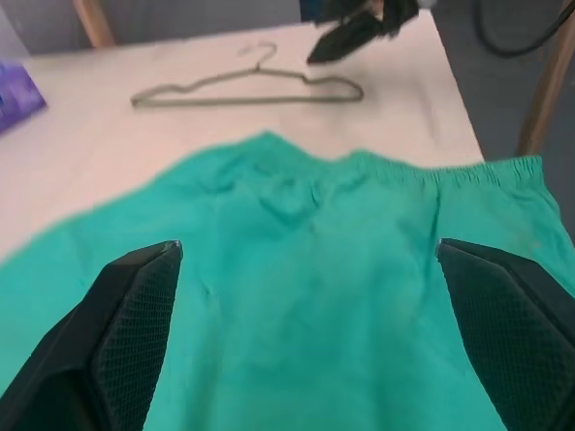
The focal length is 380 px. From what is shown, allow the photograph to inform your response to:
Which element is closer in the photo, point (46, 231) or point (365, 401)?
point (365, 401)

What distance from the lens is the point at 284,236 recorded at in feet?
0.845

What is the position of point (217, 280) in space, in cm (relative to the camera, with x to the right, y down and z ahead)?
(-4.3, 4.0, 23.5)

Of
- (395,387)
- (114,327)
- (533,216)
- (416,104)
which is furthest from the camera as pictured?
(416,104)

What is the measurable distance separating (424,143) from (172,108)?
0.275m

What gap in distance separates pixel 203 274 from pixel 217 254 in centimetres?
1.6

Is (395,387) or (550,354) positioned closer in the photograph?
(550,354)

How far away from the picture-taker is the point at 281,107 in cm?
39.6

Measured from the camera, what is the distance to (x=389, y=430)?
0.510 feet

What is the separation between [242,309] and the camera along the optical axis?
0.678 feet

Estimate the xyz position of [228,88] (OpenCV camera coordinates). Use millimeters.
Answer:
(-69, -149, 447)

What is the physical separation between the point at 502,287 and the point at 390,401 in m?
0.108

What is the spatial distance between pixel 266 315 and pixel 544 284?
5.80 inches

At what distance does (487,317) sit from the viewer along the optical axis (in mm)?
81

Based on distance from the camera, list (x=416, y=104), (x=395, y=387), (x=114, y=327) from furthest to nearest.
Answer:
(x=416, y=104), (x=395, y=387), (x=114, y=327)

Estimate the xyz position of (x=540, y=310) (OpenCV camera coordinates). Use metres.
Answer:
(0.044, 0.017, 0.066)

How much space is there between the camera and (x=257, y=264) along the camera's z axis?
0.242 m

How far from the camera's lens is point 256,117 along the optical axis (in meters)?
0.390

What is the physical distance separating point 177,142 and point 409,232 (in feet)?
0.821

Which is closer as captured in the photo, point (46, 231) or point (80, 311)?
point (80, 311)

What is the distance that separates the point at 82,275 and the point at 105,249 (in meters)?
0.024

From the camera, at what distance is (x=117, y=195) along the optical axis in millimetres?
325

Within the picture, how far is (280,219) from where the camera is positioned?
0.262m
